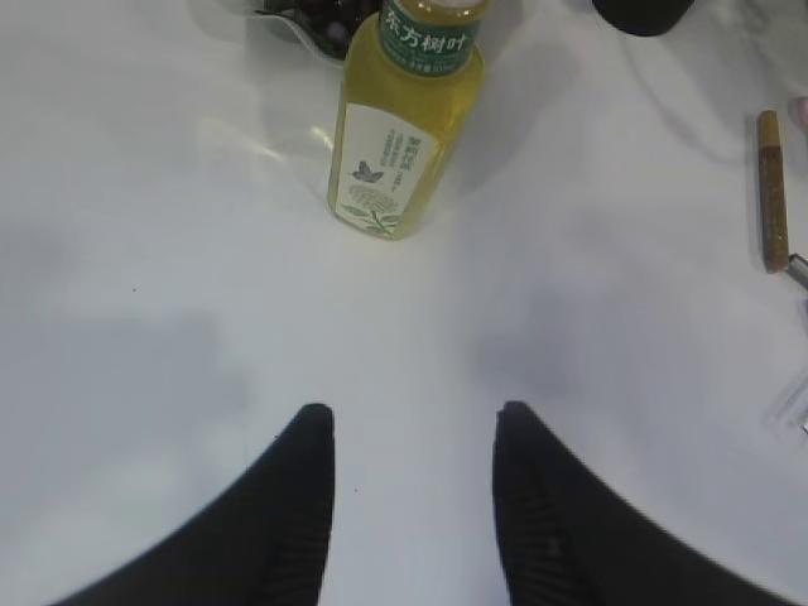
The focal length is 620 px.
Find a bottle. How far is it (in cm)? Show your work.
Position in the image: (404, 126)
Edge pixels: (338, 104), (463, 123)
Span in the image = √((463 − 338)² + (123 − 104)²) = 126 px
Physical span ≈ 5.8 cm
Depth = focal length × physical span ÷ span in the image = 620 × 5.8 ÷ 126 = 28.5 cm
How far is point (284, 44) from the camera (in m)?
0.426
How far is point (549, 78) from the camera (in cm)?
45.8
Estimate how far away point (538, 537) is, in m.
0.089
